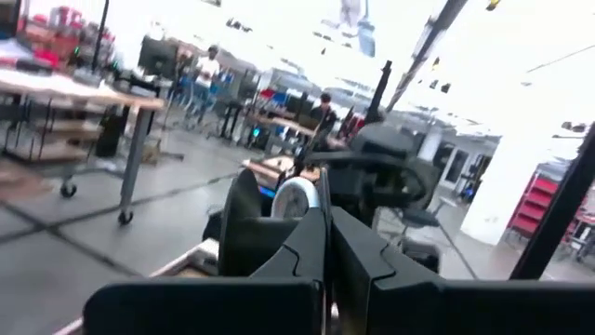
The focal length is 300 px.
<question>Camera distance of the point at [543, 108]?</question>
<answer>4.46 meters.</answer>
<question>Order the point at [232, 167] and the point at [256, 103] by distance to the camera: which is closest?</question>
<answer>The point at [232, 167].</answer>
<question>Give me the depth of the point at [188, 218].</question>
<answer>2.70 meters.</answer>
<question>Depth estimate for the point at [27, 189], please.</question>
<answer>1.51 meters.</answer>
<question>Of the point at [112, 185] and the point at [30, 274], which one is farther from the camera?</question>
<answer>The point at [112, 185].</answer>
<question>The point at [232, 167] from the point at [112, 185], distance?</question>
<answer>2.06 meters.</answer>
<question>Distance between the point at [188, 218] and the point at [543, 108] please</question>
<answer>5.17 meters.</answer>
<question>The point at [27, 189] to the point at [30, 274], how far?</question>
<answer>0.43 meters.</answer>
